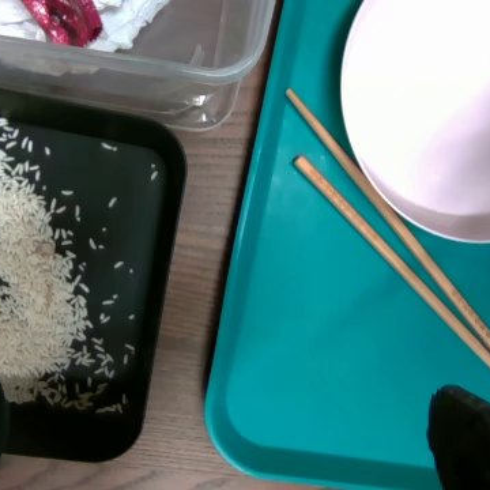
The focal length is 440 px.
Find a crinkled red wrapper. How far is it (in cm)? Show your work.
Position in the image: (70, 19)
Edges: (38, 23), (101, 23)
Size in the image = 101 - 38 = 63 px
Physical size ≈ 3.2 cm
Depth = focal length * physical size / size in the image = 440 * 3.2 / 63 = 22.3 cm
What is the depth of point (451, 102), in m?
0.284
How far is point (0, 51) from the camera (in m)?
0.165
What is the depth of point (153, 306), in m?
0.271
